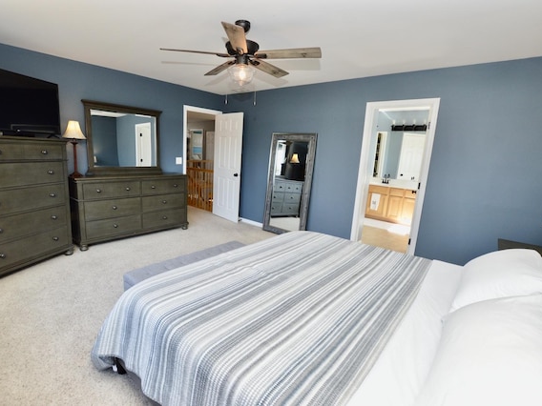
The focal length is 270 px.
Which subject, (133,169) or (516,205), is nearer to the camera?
(516,205)

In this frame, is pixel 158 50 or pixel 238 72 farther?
pixel 158 50

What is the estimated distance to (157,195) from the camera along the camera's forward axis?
4021mm

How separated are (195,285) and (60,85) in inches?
136

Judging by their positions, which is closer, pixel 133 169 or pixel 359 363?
pixel 359 363

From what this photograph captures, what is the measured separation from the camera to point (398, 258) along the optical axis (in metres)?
2.14

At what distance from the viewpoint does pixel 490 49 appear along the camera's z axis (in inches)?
102

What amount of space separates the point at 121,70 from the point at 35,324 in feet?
11.0

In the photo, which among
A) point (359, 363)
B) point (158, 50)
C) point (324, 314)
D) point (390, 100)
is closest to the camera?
point (359, 363)

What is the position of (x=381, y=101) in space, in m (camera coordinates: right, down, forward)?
(1.44, -1.34, 3.58)

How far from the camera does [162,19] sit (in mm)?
2181

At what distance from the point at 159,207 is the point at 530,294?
160 inches

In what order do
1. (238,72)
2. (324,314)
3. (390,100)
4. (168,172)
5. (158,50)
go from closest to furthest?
(324,314)
(238,72)
(158,50)
(390,100)
(168,172)

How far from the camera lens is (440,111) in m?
3.24

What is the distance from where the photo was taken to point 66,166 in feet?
9.81

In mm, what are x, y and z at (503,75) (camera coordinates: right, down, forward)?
(2408, -1327, 2892)

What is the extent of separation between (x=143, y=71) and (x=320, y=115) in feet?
8.77

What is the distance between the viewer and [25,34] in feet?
8.30

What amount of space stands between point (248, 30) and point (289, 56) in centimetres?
49

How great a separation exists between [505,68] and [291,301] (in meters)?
3.35

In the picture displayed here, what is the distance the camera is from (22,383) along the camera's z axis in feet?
4.75

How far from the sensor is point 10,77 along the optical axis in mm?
2549

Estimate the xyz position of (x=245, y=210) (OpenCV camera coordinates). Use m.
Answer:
(-0.52, 0.14, 5.23)
